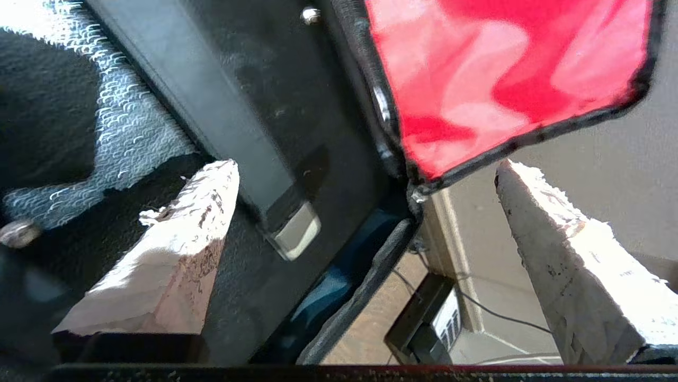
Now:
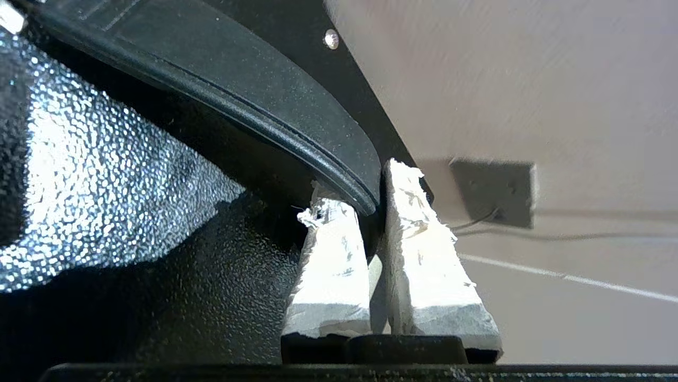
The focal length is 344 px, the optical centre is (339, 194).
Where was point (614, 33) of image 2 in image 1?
out of view
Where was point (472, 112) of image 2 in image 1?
out of view
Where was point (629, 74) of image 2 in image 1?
out of view
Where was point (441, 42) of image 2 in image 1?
out of view
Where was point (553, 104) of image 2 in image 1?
out of view
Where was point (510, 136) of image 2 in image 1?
out of view
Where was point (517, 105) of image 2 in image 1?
out of view
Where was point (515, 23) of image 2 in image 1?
out of view
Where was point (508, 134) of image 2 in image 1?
out of view
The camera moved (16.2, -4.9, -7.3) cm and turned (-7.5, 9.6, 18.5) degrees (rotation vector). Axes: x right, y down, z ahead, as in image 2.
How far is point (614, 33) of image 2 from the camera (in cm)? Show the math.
In image 1: out of view, so can't triangulate
Depth ~ 23.4 cm
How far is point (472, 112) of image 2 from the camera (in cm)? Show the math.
In image 1: out of view, so can't triangulate
Depth ~ 34.0 cm
